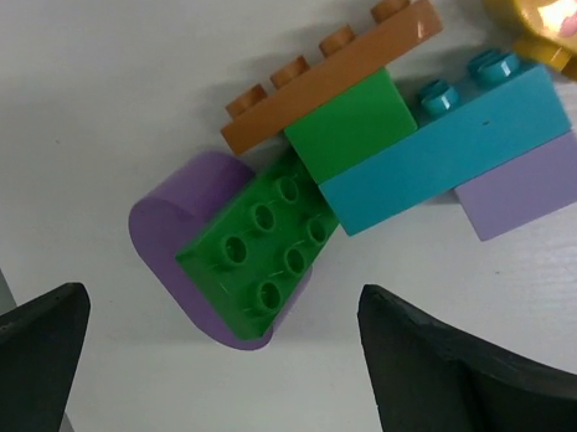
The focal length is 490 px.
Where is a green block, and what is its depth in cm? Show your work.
Location: (350, 123)
Endpoints: (301, 158), (402, 98)
Apparent size = sqrt((402 - 301)^2 + (158 - 98)^2) = 117 px
Physical size: about 3.1 cm
Distance = focal length * physical size / apparent size = 490 * 3.1 / 117 = 13.0 cm
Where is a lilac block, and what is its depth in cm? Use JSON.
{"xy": [527, 185], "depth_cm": 12.7}
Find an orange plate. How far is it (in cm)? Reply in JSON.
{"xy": [334, 61], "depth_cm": 12.5}
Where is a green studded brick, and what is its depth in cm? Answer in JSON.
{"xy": [267, 246], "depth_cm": 13.8}
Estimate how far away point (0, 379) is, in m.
0.098
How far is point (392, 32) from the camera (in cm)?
12.0
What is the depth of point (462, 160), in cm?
12.7
